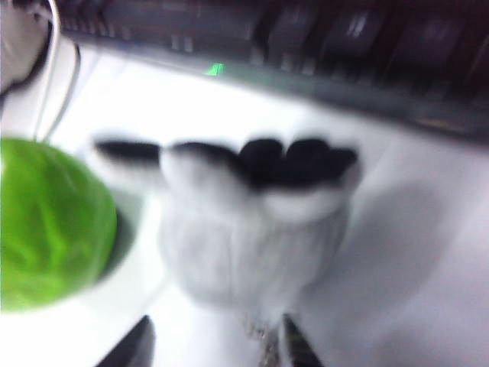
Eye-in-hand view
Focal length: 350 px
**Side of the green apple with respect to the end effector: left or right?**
left

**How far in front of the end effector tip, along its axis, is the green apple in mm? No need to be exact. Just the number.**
50

